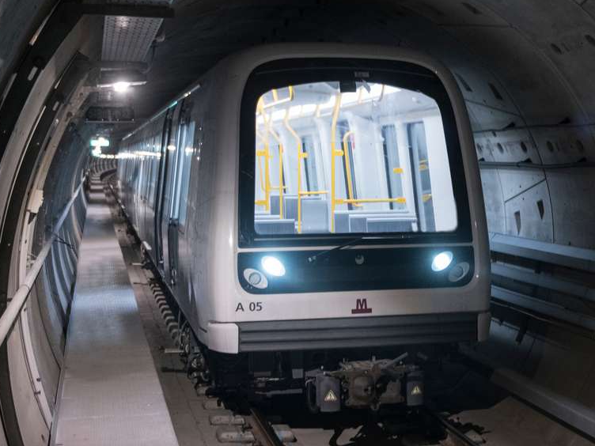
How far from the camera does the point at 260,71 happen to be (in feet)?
26.1

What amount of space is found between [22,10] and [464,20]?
7.24 metres

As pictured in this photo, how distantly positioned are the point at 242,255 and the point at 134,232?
2054 cm

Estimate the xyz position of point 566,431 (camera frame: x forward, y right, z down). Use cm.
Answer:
(844, 227, 177)

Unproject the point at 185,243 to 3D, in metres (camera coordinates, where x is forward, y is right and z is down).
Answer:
(9.14, -0.97, 0.17)

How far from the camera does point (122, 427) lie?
23.9ft

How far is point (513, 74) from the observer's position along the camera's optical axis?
10.5 m

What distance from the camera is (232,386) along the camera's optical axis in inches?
348

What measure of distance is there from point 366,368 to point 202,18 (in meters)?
6.45

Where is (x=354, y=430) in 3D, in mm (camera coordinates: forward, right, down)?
(9043, 512, 1835)

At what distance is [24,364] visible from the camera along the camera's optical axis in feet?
27.7

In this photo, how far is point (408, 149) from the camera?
8222 millimetres

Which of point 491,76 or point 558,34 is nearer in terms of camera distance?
point 558,34

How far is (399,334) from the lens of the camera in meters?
7.79

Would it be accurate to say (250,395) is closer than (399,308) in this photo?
No

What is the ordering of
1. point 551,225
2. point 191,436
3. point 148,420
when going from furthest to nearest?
point 551,225, point 191,436, point 148,420

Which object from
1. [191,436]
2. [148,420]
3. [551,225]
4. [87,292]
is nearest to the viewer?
[148,420]

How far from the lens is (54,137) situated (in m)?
11.0

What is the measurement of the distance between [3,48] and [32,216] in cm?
660

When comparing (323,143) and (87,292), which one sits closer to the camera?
(323,143)

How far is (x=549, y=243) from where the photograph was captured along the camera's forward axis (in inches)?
434

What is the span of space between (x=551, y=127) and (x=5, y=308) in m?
5.76

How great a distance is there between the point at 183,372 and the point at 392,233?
4372mm
